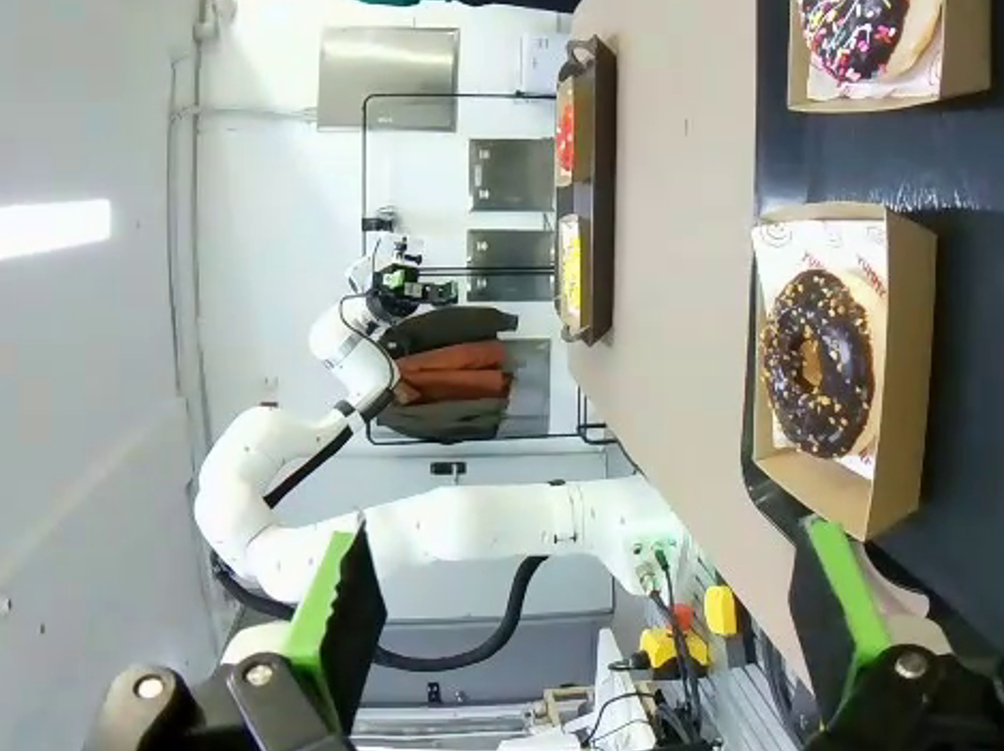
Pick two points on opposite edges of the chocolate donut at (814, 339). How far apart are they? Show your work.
Real span: about 9.1 cm
Edge pixels: (808, 272), (824, 456)
Apparent span = sqrt((824 - 808)^2 + (456 - 272)^2) = 185 px
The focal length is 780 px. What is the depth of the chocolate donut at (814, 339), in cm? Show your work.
Distance from the camera = focal length * real span / apparent span = 780 * 9.1 / 185 = 38.4 cm
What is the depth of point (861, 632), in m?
0.100
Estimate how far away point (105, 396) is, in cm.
304.4
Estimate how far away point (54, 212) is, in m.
2.605
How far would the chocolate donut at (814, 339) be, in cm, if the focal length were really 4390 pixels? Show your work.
Distance from the camera = focal length * real span / apparent span = 4390 * 9.1 / 185 = 215.9 cm
